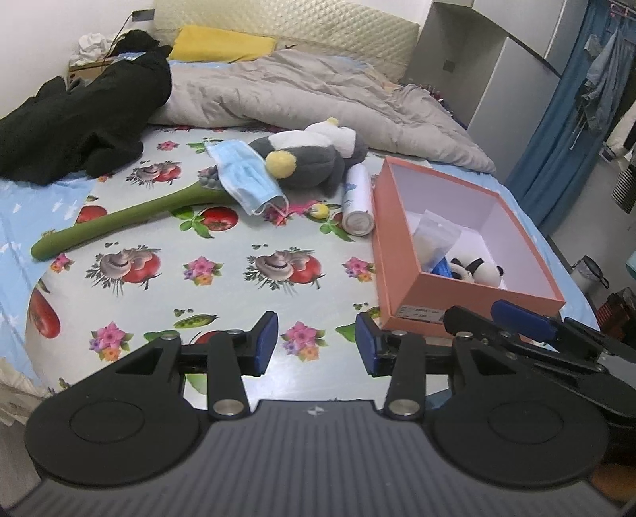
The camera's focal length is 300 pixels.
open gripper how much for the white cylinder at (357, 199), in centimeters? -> It's about 5.9cm across.
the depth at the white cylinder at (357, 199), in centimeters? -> Somewhere near 55.6cm.
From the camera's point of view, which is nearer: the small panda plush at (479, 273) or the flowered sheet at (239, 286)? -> Closer: the flowered sheet
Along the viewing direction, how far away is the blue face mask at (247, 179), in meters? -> Maybe 0.508m.
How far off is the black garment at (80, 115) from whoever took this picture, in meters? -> Close to 0.436m.
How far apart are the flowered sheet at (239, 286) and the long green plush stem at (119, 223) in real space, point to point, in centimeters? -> Best guess: 24.2cm.
